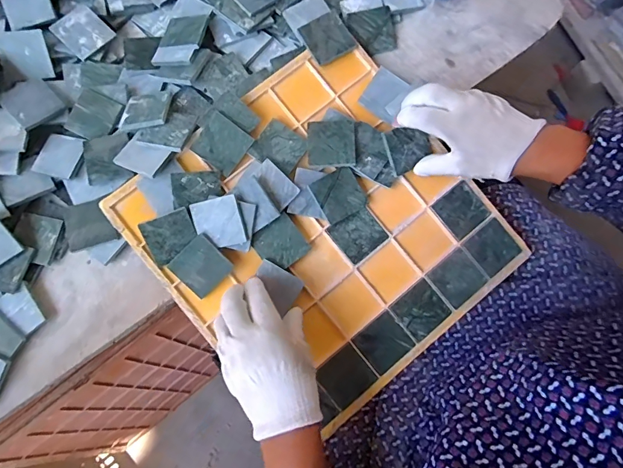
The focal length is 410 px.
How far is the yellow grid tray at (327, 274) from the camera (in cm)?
42.9
